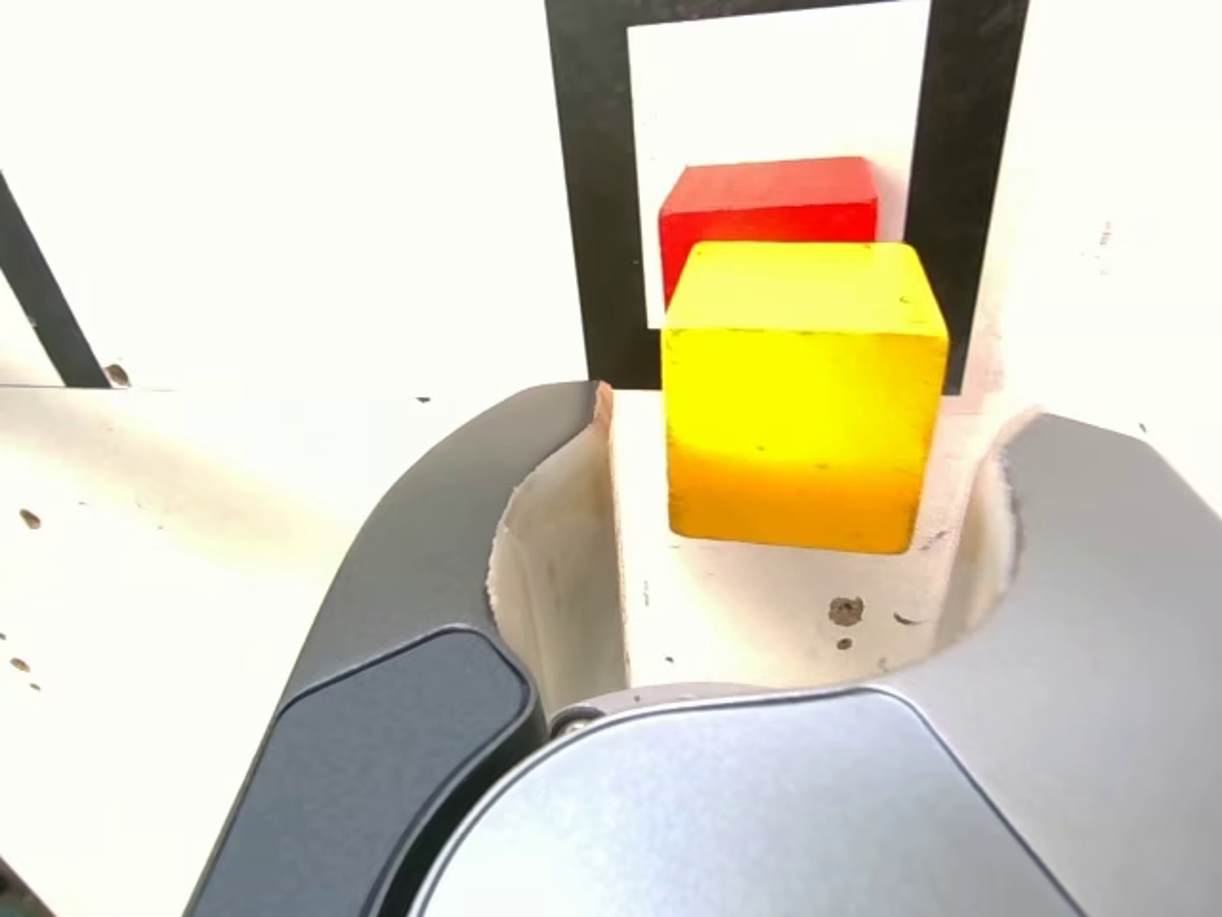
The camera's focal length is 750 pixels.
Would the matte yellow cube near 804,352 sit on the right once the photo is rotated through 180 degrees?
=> No.
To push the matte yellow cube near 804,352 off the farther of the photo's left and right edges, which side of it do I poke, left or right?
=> Right.
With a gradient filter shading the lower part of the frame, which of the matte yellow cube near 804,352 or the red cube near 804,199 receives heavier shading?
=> The matte yellow cube.
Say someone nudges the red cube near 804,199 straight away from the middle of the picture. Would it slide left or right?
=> Right.
